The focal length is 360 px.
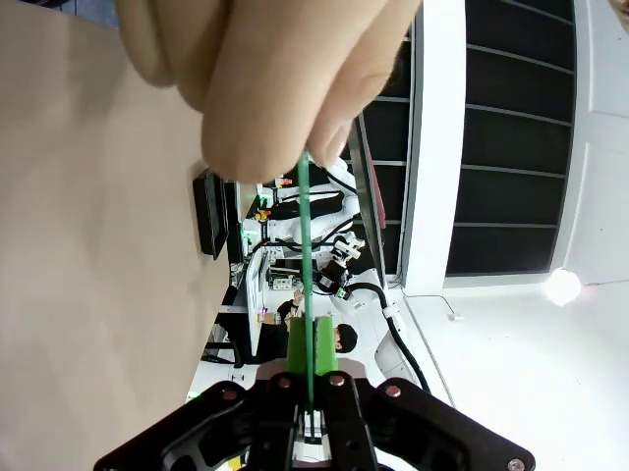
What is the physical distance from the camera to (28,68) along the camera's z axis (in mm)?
184

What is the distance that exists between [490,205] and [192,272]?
5275mm

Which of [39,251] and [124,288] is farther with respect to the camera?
[124,288]

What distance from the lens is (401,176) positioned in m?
4.891

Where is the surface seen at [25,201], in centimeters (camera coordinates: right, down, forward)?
(-22.0, -3.0, 20.6)

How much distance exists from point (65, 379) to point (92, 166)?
0.208 m

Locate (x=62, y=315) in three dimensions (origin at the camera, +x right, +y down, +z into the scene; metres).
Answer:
(-0.220, 0.065, 0.252)

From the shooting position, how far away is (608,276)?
3.894 m

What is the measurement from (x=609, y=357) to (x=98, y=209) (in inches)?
211.78

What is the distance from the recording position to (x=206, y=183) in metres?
0.682

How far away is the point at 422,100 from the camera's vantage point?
4.202 meters

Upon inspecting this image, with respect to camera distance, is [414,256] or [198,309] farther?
[414,256]

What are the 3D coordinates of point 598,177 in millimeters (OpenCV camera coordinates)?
(4192, -943, 4008)

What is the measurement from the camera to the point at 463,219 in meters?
5.082

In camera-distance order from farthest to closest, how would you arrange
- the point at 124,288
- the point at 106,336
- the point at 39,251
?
the point at 124,288, the point at 106,336, the point at 39,251

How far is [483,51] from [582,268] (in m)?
3.620

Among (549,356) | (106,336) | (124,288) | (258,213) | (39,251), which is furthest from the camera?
(549,356)

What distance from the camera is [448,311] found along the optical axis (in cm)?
485.2

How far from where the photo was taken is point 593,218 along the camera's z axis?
4198 mm

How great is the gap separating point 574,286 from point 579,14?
4.370m

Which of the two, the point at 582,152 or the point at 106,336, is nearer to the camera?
the point at 106,336

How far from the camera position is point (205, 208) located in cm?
67.5

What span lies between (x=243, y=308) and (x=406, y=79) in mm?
3774
